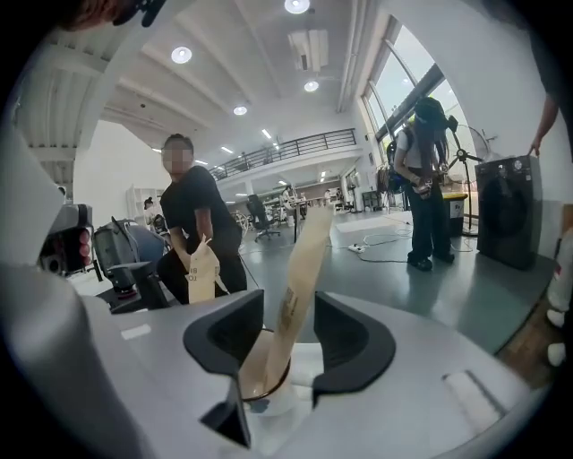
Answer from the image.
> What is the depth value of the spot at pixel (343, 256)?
About 5 feet from the camera.
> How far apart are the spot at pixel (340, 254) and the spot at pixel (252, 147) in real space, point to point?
Around 23 feet, point to point.
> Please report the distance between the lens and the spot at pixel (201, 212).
2 feet or so.
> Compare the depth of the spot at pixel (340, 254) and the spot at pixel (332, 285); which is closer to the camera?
Going with the spot at pixel (332, 285).
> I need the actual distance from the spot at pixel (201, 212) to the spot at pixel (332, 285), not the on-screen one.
That's roughly 3 feet.
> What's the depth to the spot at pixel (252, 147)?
Depth: 21 feet.
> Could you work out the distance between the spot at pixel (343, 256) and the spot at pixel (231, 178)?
About 21 feet, straight-line.
